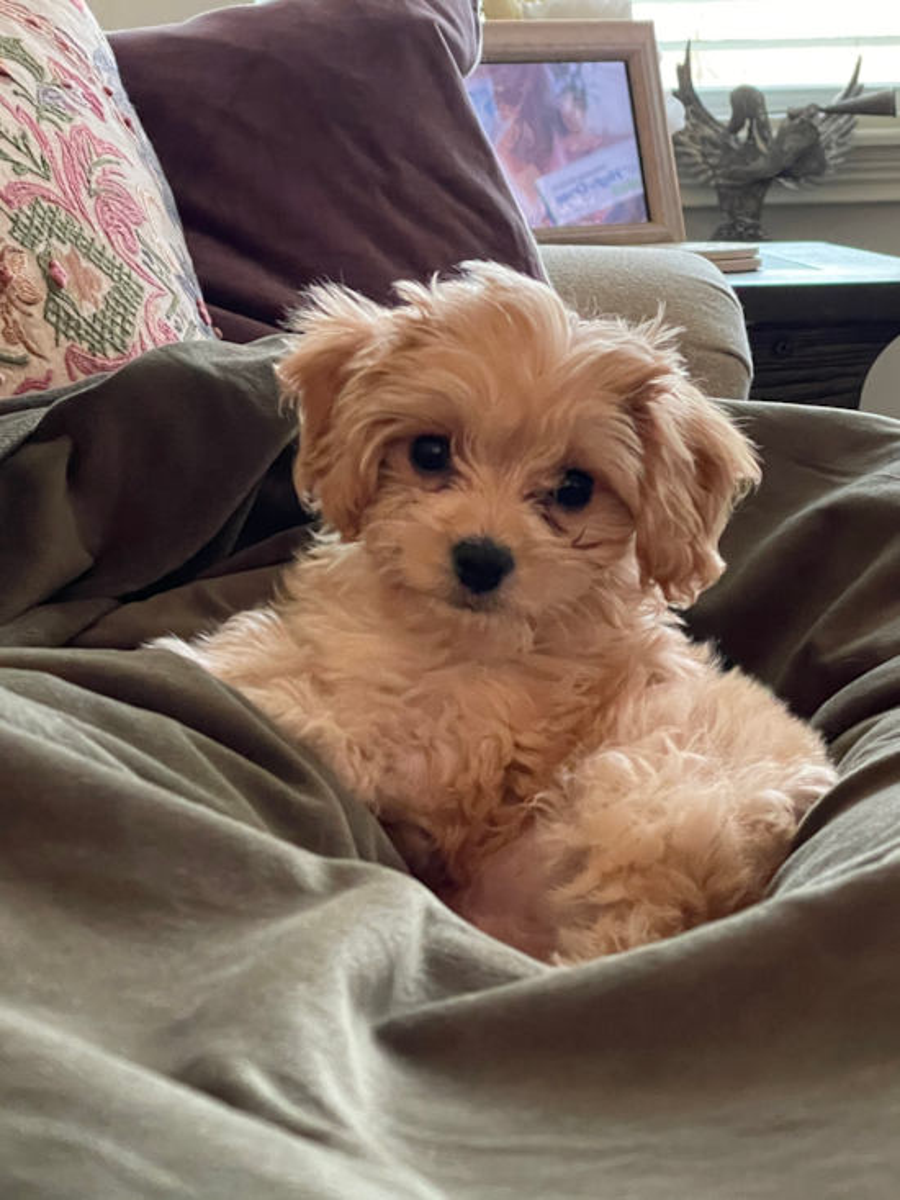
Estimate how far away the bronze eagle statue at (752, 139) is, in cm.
118.6
